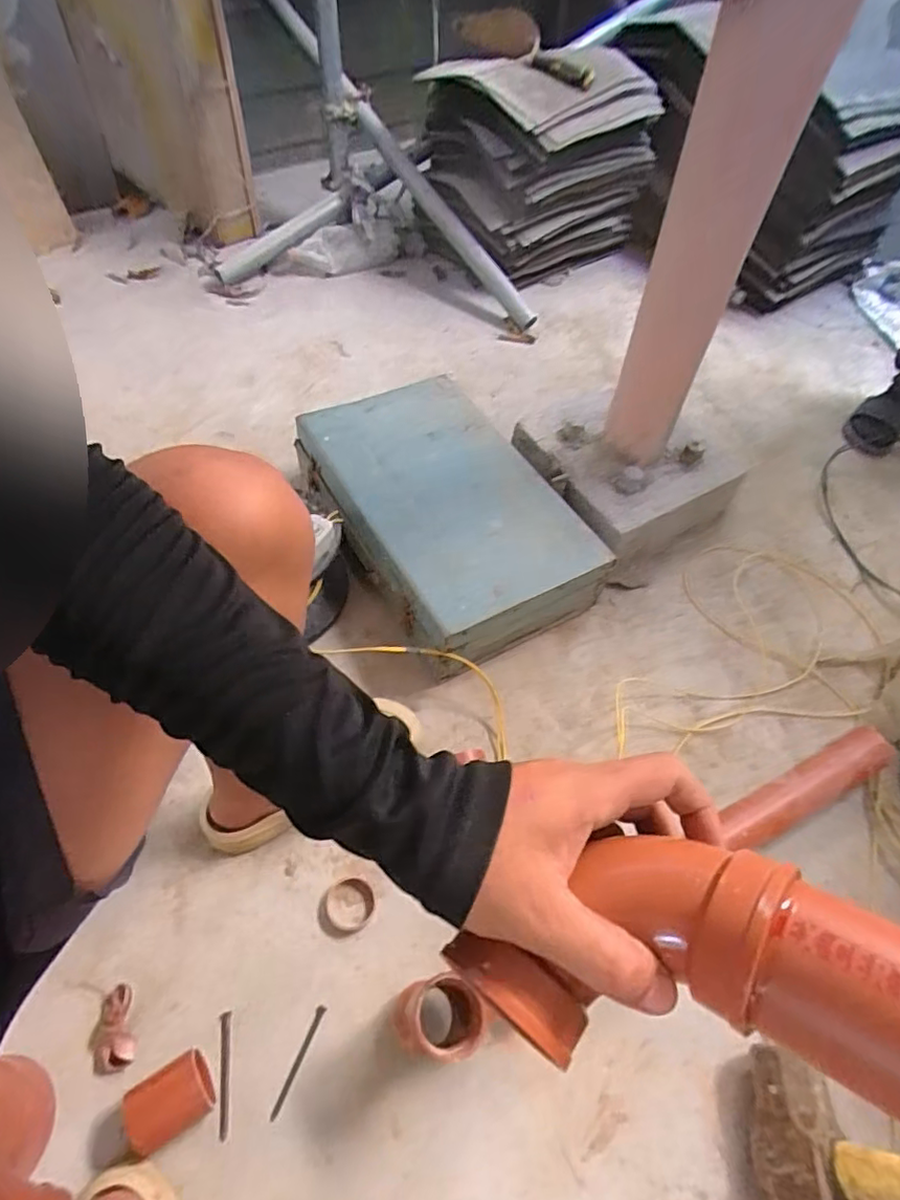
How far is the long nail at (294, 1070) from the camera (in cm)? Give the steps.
Edges: (323, 1005), (271, 1123)
True size ≈ 13.3 cm
Apparent size = √((323 - 271)² + (1123 - 1005)²) = 129 px
Focal length ≈ 600 px
Depth = focal length × true size / apparent size = 600 × 13.3 / 129 = 61.9 cm
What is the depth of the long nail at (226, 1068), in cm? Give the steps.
Edges: (226, 1011), (224, 1141)
True size ≈ 13.2 cm
Apparent size = √((226 - 224)² + (1141 - 1011)²) = 130 px
Depth = focal length × true size / apparent size = 600 × 13.2 / 130 = 60.9 cm
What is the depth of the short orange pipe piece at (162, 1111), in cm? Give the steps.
Edges: (123, 1133), (211, 1074)
True size ≈ 10.1 cm
Apparent size = √((211 - 123)² + (1133 - 1074)²) = 106 px
Depth = focal length × true size / apparent size = 600 × 10.1 / 106 = 57.2 cm
